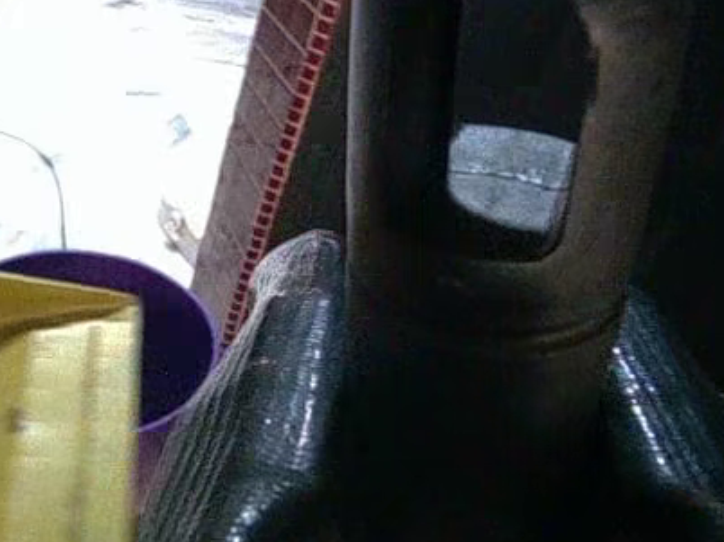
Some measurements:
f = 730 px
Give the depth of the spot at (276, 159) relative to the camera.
Depth: 0.896 meters.
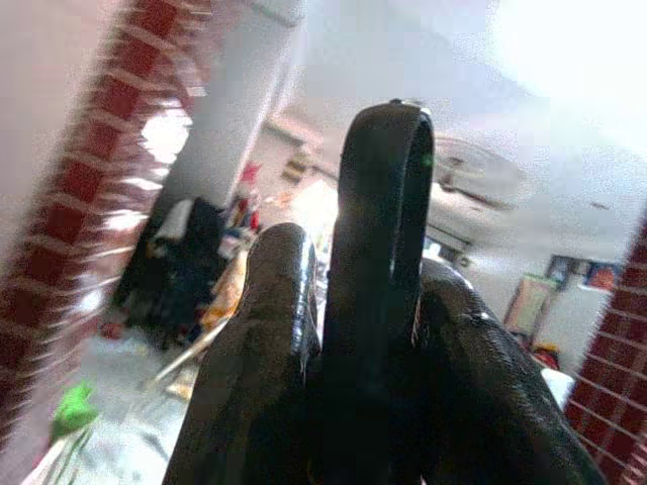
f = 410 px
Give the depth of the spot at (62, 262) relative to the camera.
Depth: 0.427 meters.
